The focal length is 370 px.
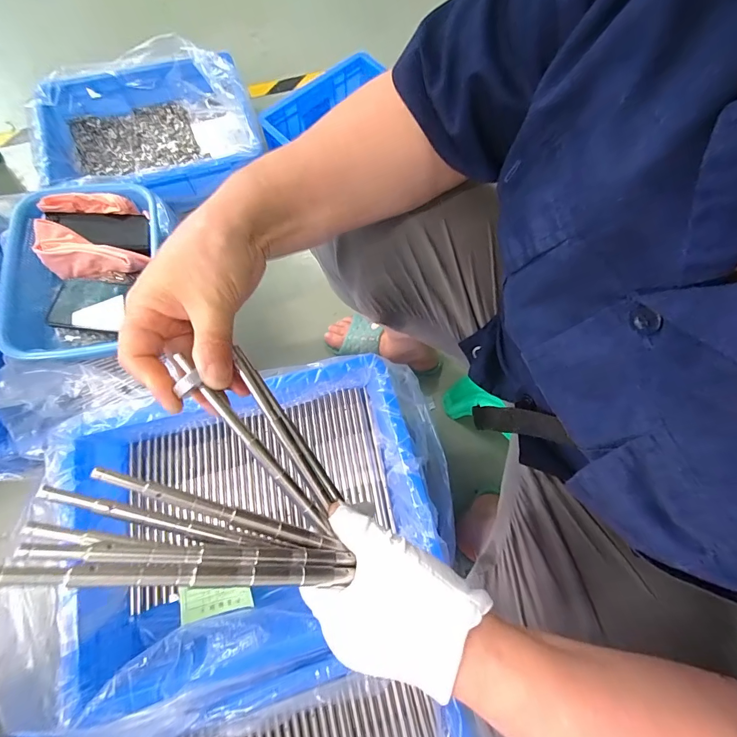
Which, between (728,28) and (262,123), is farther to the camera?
(262,123)

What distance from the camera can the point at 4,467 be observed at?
530 mm

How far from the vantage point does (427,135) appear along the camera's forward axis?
0.264 m

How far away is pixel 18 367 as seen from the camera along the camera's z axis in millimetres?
493

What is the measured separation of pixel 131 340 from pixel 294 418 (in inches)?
13.59

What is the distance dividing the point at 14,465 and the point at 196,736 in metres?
0.443

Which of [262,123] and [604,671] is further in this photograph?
[262,123]

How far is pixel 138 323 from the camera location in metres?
0.206

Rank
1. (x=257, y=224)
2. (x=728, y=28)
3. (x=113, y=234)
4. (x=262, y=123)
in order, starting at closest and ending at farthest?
(x=728, y=28)
(x=257, y=224)
(x=113, y=234)
(x=262, y=123)

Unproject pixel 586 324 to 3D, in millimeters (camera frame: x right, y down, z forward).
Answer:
(125, -26, 209)

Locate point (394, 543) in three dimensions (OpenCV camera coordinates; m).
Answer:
(0.015, 0.100, 0.215)

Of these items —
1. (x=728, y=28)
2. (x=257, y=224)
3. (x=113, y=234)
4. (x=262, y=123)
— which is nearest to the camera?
(x=728, y=28)

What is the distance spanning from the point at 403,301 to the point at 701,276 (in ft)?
0.858

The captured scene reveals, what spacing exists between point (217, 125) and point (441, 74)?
2.530 feet

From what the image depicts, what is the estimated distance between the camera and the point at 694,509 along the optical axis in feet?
0.572

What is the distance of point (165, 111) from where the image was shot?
32.49 inches

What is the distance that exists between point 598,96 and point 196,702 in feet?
1.852

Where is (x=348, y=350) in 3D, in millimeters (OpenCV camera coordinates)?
(-38, -37, 685)

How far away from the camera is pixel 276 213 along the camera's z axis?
0.235 m

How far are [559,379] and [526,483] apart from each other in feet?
0.598

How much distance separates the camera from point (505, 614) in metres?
0.294

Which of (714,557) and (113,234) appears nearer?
(714,557)

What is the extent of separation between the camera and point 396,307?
0.395m
